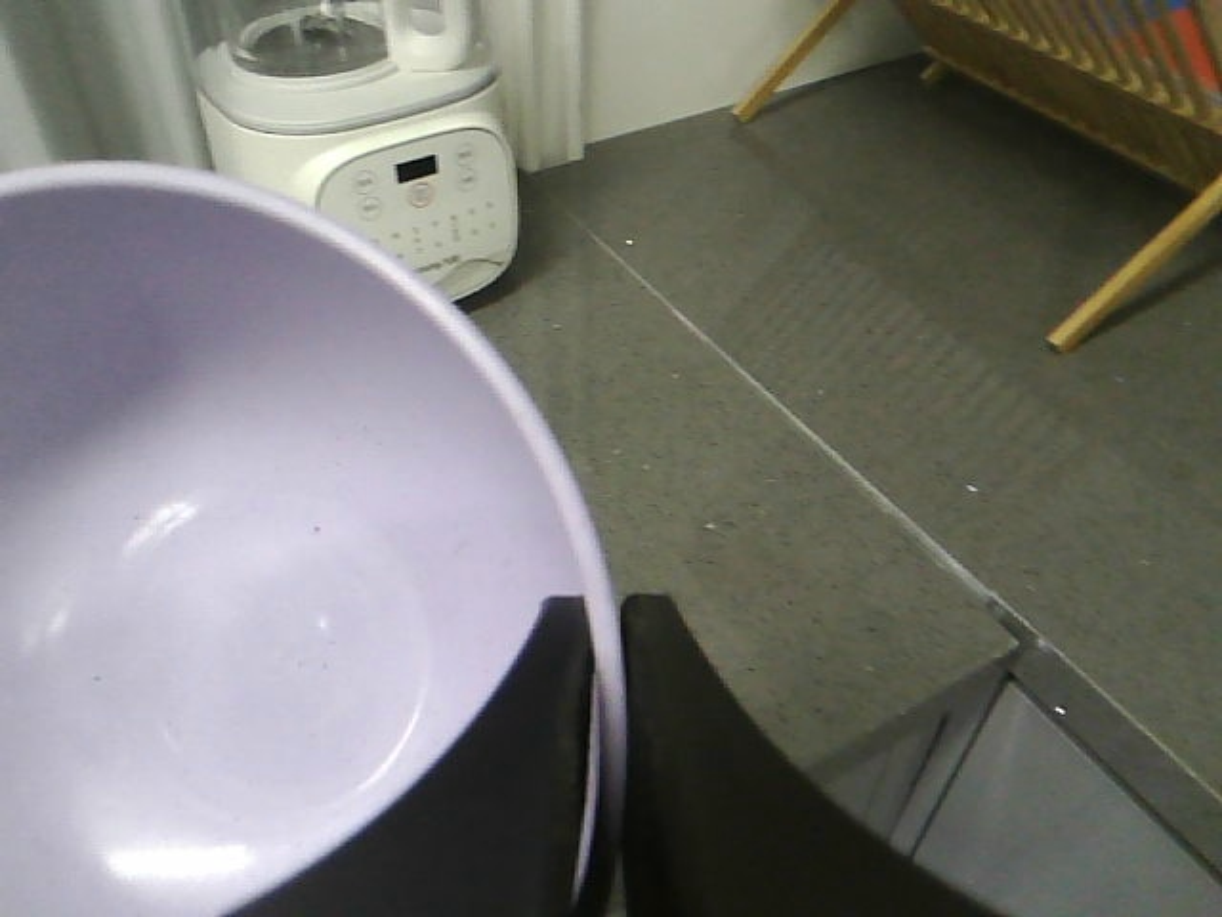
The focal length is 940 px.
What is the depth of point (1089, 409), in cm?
65.8
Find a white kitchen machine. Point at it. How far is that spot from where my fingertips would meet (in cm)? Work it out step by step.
Where the fingertips would meet: at (611, 665), depth ≈ 12.0 cm
White kitchen machine: at (358, 106), depth ≈ 63.0 cm
Ahead = object depth - fingertip depth = 63.0 - 12.0 = 51.0 cm
Right of the fingertips ≈ -16.8 cm
Down from the fingertips ≈ -24.5 cm
Straight-line distance = sqrt(ahead^2 + right^2 + down^2) = sqrt(51.0^2 + (-16.8)^2 + (-24.5)^2) = 59.0 cm
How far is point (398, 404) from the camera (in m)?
0.158
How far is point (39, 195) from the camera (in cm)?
12.7
